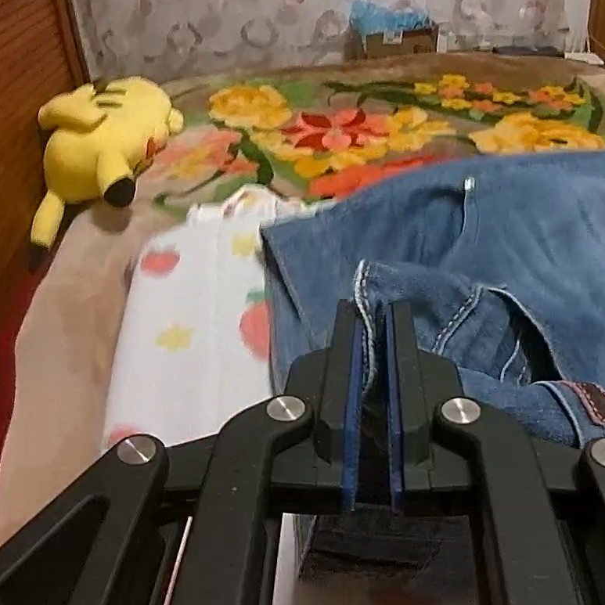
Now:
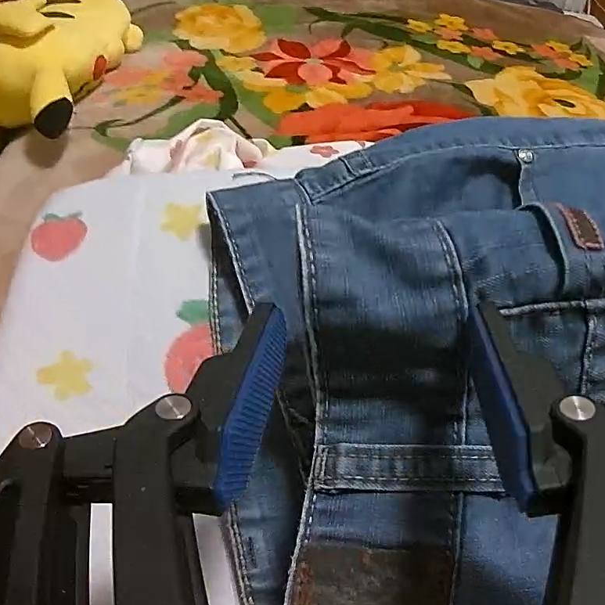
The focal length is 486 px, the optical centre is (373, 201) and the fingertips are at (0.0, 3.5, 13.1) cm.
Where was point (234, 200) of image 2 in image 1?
[277, 233]
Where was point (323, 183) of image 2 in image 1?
[333, 215]
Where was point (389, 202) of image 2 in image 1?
[373, 223]
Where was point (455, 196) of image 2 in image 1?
[421, 215]
